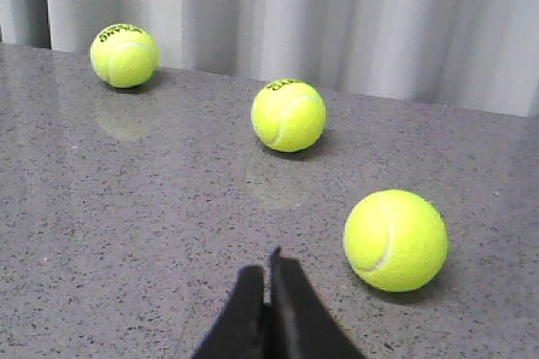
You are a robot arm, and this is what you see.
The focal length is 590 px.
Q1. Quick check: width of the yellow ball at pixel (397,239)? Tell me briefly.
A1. Roughly 6.6 cm.

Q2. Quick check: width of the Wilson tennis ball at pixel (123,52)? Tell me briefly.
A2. Looks like 6.6 cm.

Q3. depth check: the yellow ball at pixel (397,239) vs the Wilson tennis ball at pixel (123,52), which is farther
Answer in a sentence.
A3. The Wilson tennis ball sits farther back.

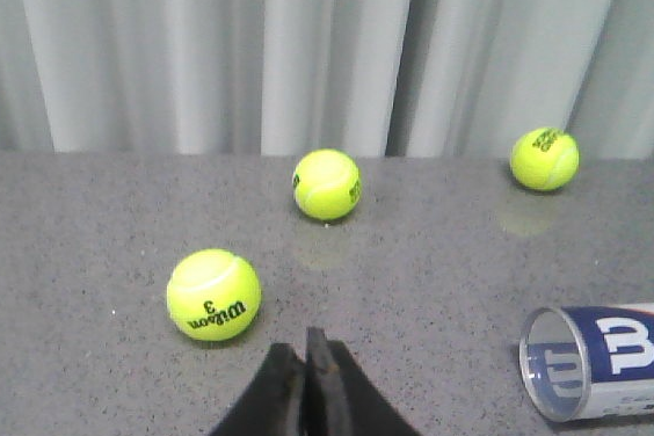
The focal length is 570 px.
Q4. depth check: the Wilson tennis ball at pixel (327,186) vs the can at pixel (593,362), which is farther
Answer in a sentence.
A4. The Wilson tennis ball sits farther back.

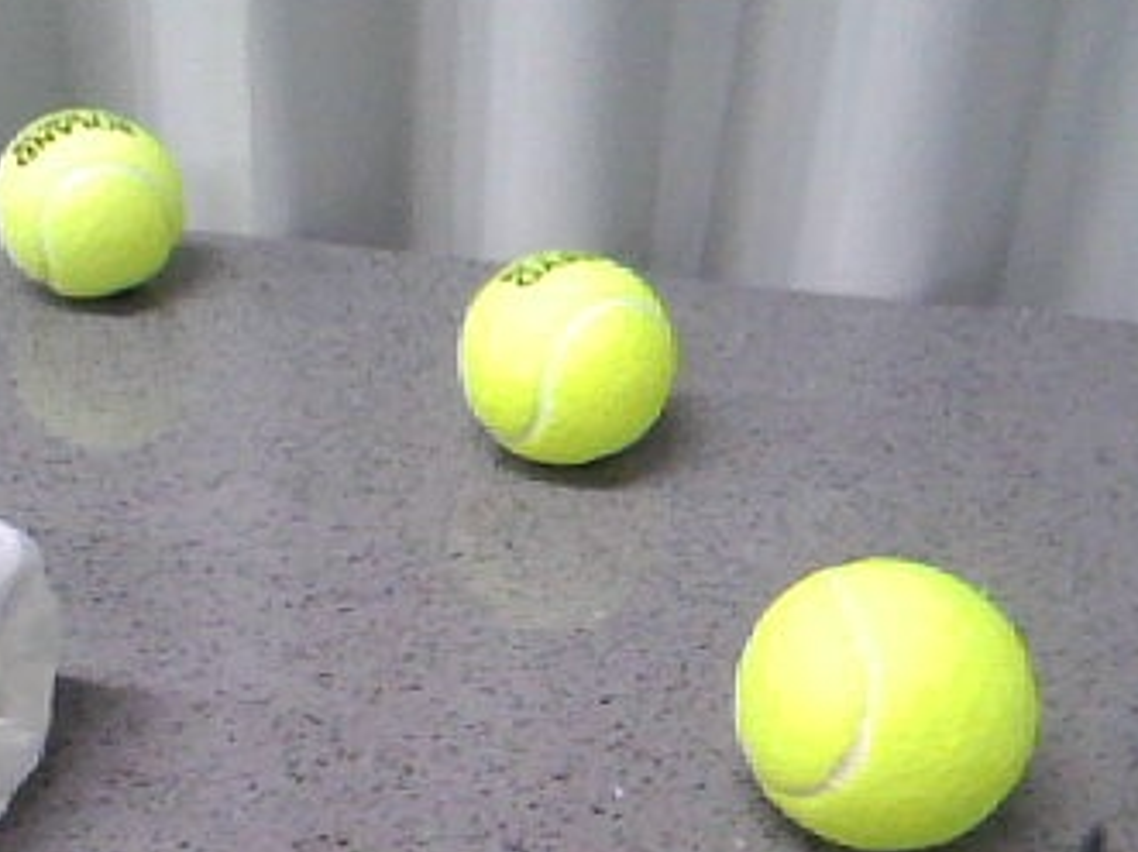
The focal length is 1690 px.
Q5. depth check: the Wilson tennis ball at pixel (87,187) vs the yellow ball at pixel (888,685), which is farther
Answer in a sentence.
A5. The Wilson tennis ball sits farther back.

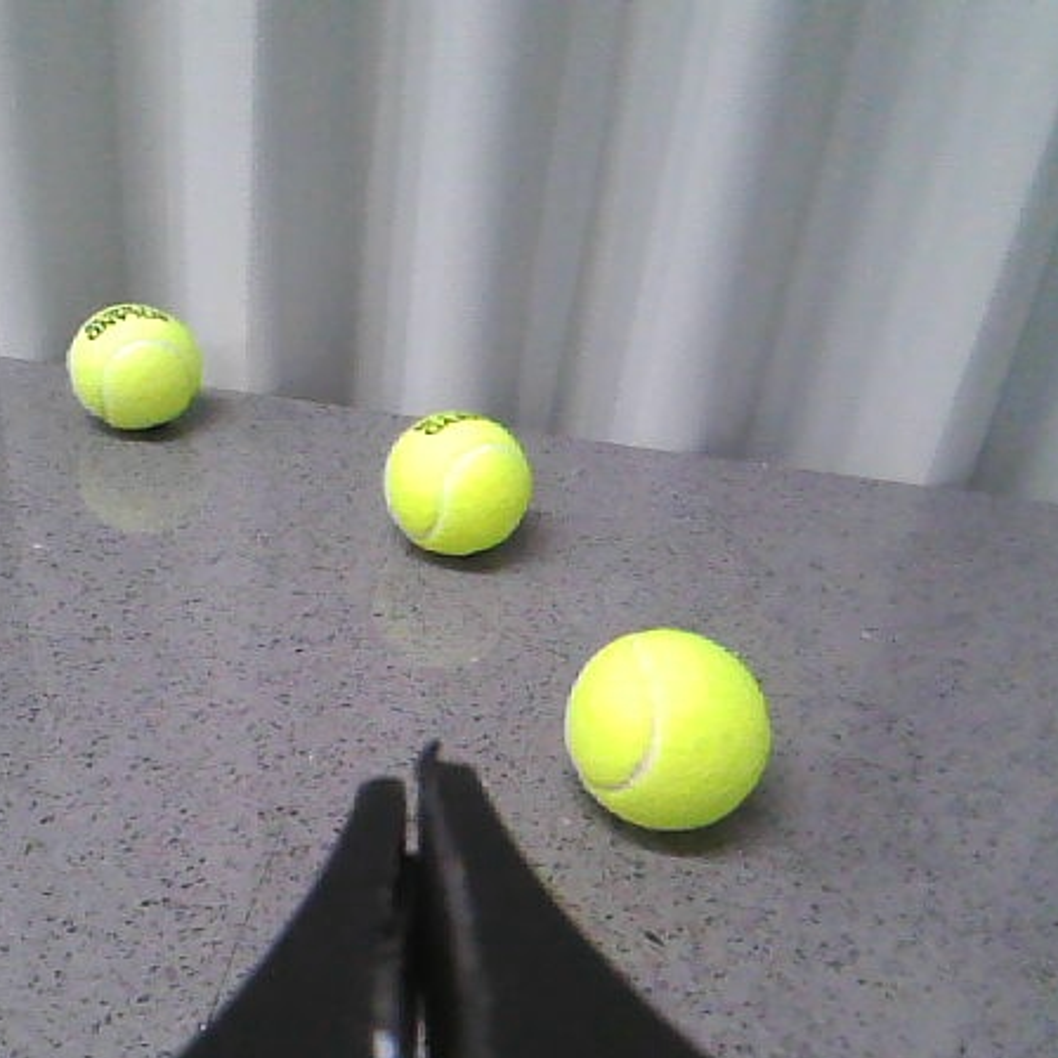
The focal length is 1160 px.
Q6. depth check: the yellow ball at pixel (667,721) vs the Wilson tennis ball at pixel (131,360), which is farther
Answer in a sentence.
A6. The Wilson tennis ball sits farther back.

